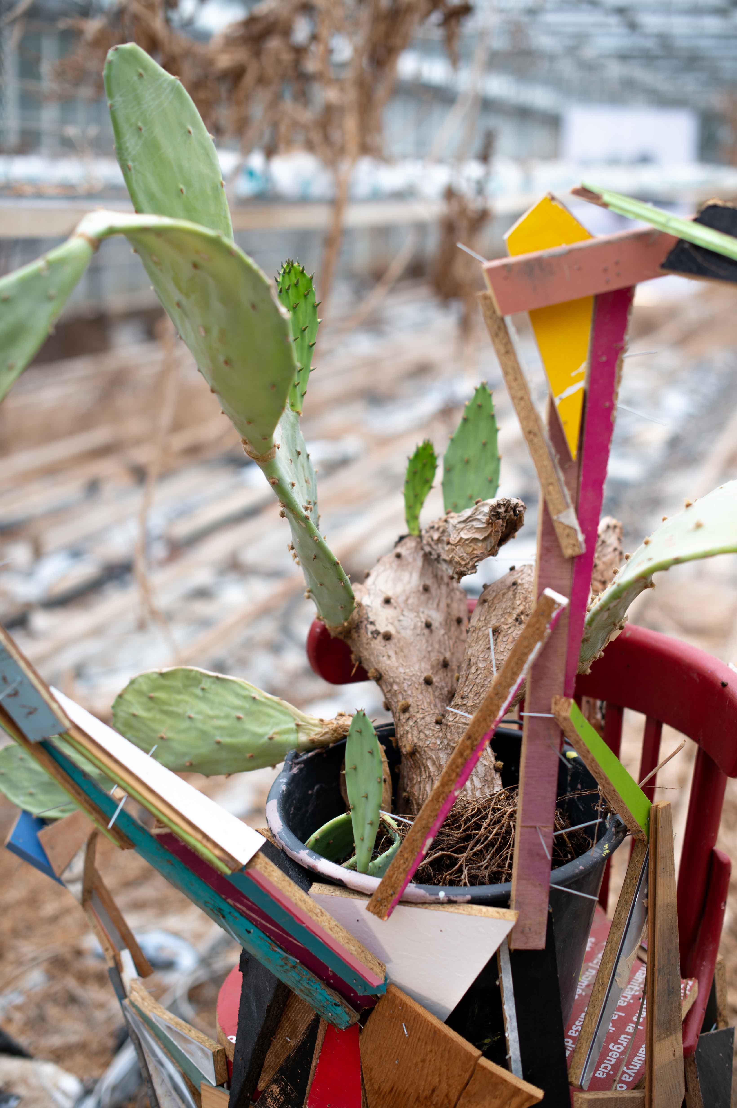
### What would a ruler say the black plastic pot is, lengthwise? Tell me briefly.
I'd put the black plastic pot at 12 in.

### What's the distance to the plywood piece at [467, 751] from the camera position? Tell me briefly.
Roughly 34 in from the viewpoint.

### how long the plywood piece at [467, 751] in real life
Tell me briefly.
Best guess, 11 in.

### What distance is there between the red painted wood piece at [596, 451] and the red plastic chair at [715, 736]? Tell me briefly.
It's about 14 in.

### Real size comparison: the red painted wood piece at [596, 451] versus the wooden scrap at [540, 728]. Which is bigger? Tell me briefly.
I'd go with the wooden scrap.

